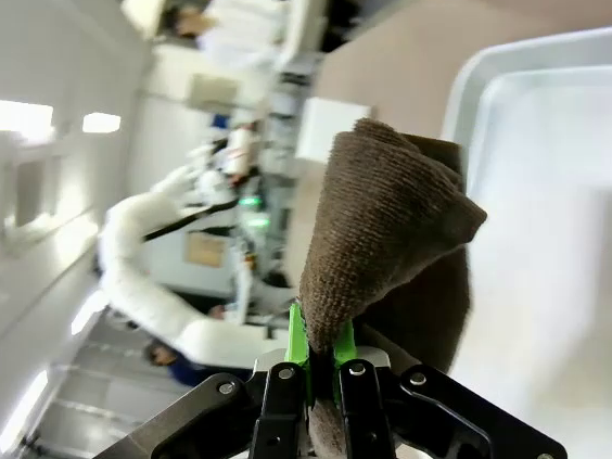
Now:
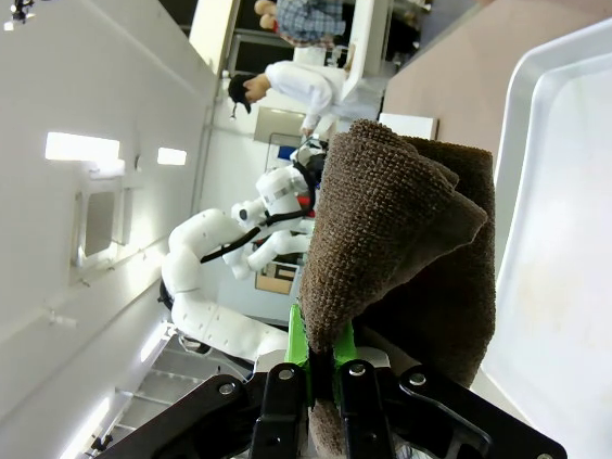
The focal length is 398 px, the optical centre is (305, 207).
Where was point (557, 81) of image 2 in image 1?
[513, 87]
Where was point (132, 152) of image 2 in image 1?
[63, 119]
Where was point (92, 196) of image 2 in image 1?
[22, 166]
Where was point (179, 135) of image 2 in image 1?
[110, 101]
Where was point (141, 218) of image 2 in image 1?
[70, 187]
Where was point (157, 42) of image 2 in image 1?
[93, 6]
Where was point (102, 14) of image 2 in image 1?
out of view
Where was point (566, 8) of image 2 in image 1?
[533, 6]
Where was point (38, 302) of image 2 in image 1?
out of view
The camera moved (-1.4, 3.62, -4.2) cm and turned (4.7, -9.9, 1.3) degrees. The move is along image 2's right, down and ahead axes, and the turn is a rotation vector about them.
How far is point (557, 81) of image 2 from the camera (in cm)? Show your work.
In image 1: (513, 87)
Lens distortion: too large to triangulate
Depth by eye ≈ 32.2 cm
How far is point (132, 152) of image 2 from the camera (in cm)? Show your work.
In image 1: (63, 119)
Lens distortion: too large to triangulate
Depth by eye ≈ 343.8 cm
